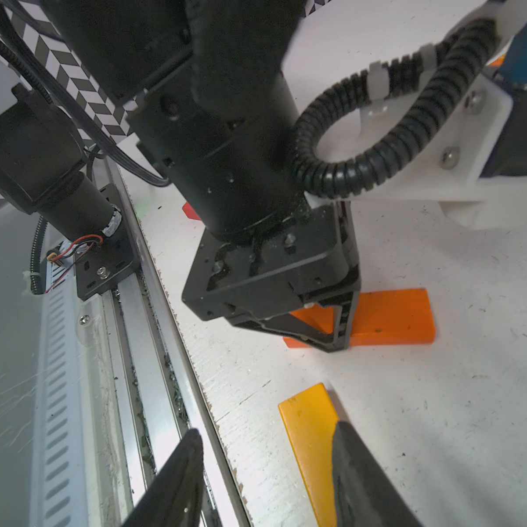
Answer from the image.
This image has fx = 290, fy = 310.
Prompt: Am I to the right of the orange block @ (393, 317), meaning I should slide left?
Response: No

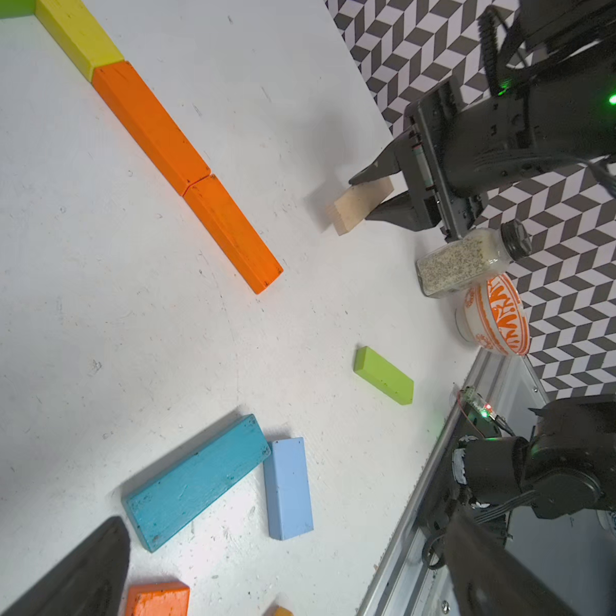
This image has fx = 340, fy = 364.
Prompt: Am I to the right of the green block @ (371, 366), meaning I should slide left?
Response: No

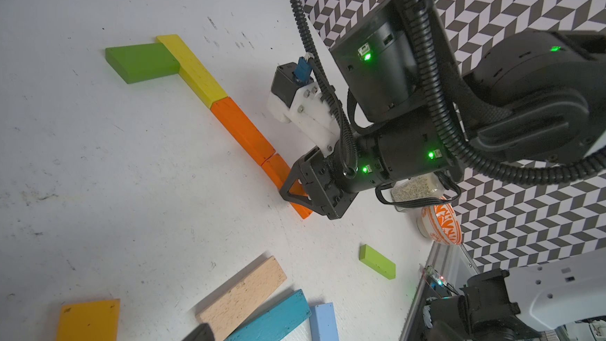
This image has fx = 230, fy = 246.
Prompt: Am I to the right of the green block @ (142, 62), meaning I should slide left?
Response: Yes

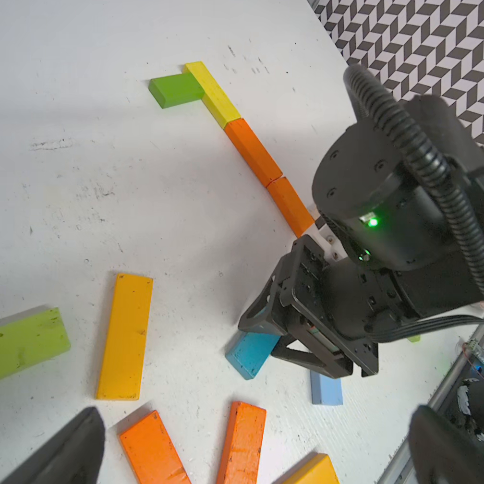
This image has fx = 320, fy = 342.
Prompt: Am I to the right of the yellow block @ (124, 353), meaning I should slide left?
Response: Yes

